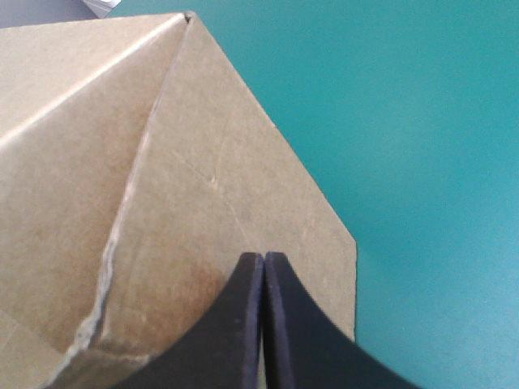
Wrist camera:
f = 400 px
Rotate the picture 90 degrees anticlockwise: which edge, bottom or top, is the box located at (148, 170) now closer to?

bottom

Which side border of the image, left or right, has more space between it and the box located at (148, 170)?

right

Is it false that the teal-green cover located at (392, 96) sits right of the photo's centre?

no

